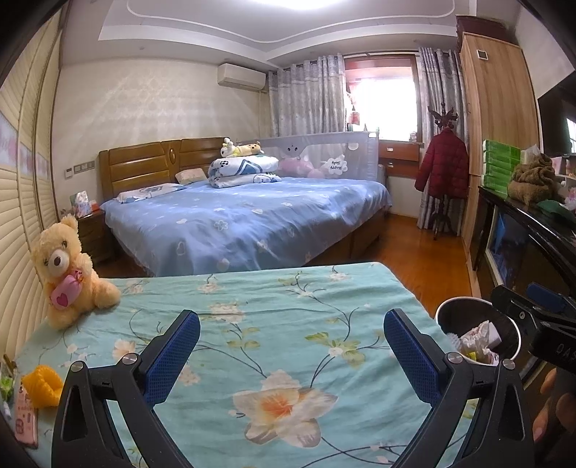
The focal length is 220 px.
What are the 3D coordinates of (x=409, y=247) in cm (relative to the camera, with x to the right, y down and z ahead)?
(104.3, 10.9, 173.2)

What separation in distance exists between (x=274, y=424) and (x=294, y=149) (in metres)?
2.391

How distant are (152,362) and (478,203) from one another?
186.1 cm

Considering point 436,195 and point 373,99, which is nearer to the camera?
point 436,195

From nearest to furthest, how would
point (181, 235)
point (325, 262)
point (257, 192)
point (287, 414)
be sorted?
point (287, 414)
point (181, 235)
point (325, 262)
point (257, 192)

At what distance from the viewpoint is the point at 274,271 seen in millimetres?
478

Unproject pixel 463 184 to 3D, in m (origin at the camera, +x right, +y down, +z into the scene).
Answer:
(1.671, -0.502, 1.624)

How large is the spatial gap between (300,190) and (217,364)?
113.4cm

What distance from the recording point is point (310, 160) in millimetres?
2216

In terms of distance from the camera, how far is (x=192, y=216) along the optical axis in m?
0.690

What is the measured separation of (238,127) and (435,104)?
2.539 metres

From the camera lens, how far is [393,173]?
241.3 cm

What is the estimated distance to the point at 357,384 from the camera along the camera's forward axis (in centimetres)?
21.0

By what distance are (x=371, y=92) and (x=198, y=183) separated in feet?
8.217

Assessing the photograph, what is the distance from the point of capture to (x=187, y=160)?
7.633 feet

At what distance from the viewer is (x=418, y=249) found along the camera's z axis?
1.690m

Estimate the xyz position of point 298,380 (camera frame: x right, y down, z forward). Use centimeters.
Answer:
(1.1, 17.3, 22.6)

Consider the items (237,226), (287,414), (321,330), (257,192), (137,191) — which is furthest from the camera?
(137,191)

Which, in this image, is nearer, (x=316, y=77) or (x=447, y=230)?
(x=447, y=230)

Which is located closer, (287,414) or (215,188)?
(287,414)

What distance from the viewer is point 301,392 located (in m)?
0.208

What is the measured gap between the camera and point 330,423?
0.544 feet

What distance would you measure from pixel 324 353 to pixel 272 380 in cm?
8.0
